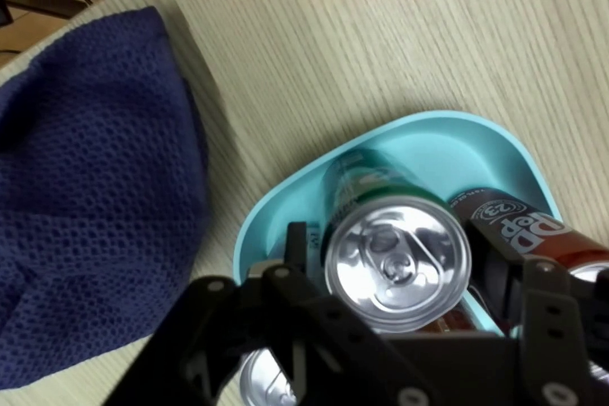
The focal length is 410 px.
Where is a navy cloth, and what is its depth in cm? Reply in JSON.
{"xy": [95, 198], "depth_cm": 19.0}
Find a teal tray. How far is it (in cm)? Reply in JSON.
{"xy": [452, 152], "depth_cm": 25.4}
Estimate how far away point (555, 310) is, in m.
0.098
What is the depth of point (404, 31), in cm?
23.7
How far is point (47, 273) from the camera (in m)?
0.185
